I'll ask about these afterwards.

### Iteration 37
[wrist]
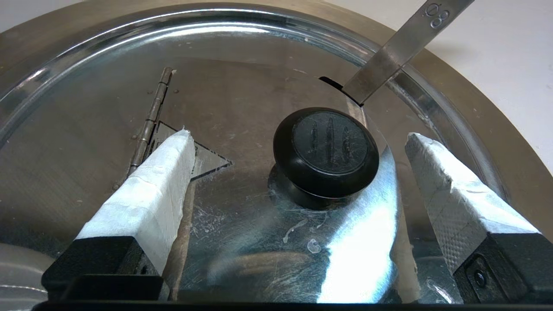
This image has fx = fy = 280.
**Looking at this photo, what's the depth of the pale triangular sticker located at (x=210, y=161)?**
14.6 cm

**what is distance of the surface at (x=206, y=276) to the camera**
11.7 cm


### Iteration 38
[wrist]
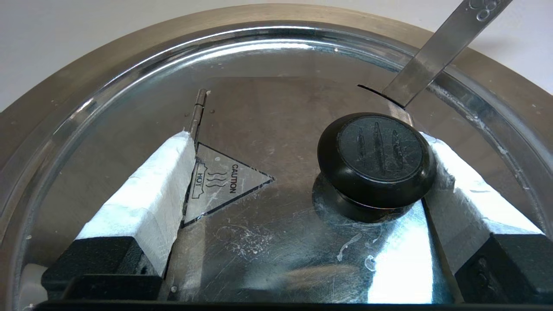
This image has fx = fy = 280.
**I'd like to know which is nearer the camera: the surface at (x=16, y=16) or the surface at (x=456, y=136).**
the surface at (x=456, y=136)

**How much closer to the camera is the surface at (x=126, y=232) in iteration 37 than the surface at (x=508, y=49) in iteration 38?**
12.4 cm


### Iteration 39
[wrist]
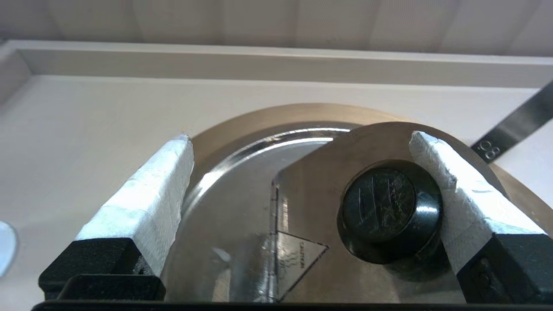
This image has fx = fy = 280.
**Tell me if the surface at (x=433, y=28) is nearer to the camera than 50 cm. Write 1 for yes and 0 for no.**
1

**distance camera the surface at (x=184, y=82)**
29.2 cm

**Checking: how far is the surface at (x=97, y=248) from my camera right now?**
6.7 cm

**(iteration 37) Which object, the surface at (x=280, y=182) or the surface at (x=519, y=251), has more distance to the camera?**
the surface at (x=280, y=182)


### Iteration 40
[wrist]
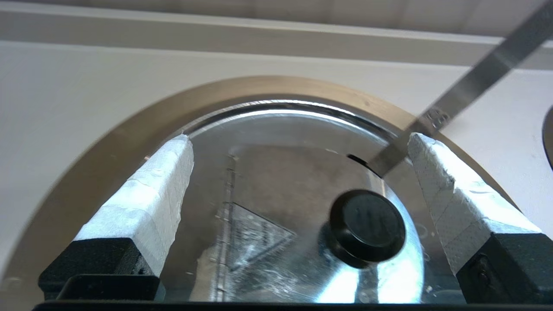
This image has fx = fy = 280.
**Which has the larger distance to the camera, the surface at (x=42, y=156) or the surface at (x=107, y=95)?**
the surface at (x=107, y=95)

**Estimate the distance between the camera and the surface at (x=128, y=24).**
26.7 cm

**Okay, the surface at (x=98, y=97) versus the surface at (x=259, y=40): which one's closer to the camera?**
the surface at (x=98, y=97)

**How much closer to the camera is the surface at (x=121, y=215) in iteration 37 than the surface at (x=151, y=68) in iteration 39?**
21.1 cm

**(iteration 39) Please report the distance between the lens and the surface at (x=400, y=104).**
28.5 cm

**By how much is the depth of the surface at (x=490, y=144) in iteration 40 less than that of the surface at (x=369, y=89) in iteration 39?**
5.1 cm

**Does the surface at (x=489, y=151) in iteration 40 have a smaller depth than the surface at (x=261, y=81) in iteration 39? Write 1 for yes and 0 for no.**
1

